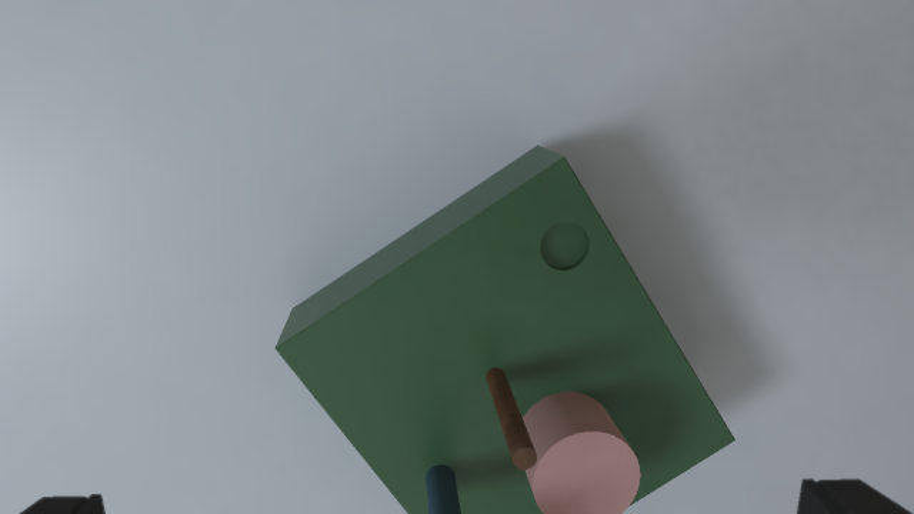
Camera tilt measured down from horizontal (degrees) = 75
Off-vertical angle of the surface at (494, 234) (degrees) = 90
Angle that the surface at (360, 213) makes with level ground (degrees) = 0
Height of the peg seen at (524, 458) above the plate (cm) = 5
